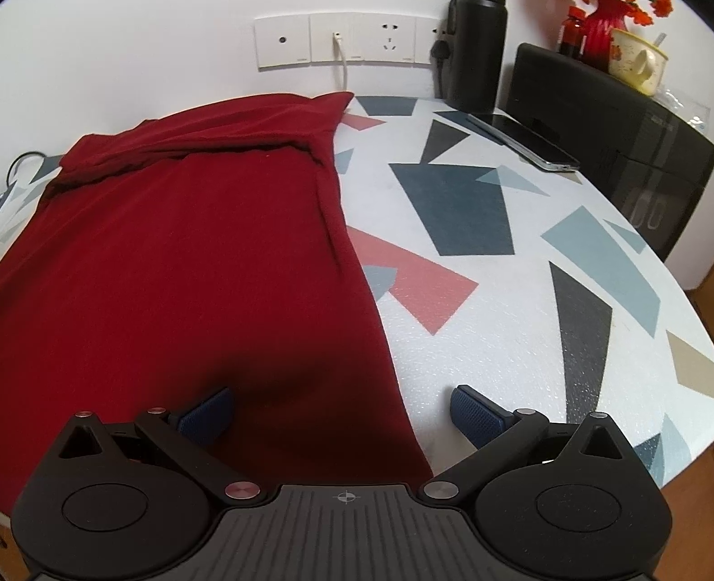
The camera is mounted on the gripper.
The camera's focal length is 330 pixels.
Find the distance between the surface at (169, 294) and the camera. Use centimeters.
Approx. 16 cm

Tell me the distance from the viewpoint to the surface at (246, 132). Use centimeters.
Approx. 33 cm

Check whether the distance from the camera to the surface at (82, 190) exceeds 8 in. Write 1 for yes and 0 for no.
1

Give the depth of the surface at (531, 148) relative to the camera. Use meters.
Approx. 0.34 m

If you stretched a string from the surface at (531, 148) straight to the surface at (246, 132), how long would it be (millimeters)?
Approx. 328 mm

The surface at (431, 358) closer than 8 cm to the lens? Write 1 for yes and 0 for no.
0

